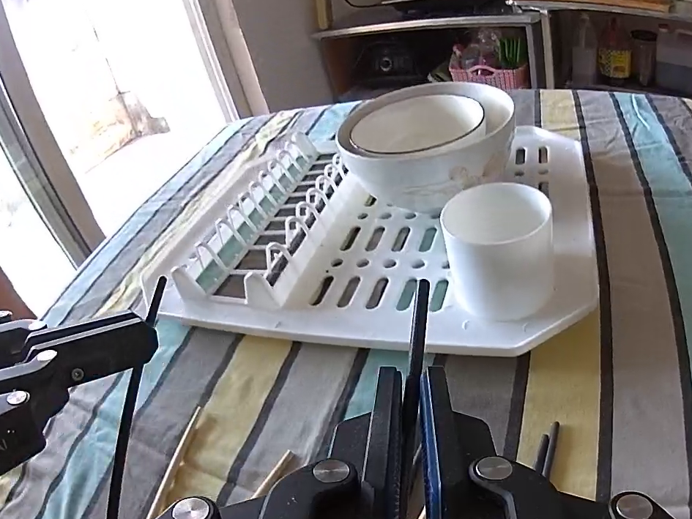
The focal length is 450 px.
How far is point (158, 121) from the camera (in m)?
2.92
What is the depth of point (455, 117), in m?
0.39
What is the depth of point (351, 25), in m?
1.28
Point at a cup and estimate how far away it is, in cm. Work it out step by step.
Location: (496, 228)
Endpoints: (494, 183), (502, 320)
Apparent size = sqrt((502 - 494)^2 + (320 - 183)^2) = 137 px
Real size ≈ 8.9 cm
Distance from the camera = focal length * real size / apparent size = 450 * 8.9 / 137 = 29.2 cm
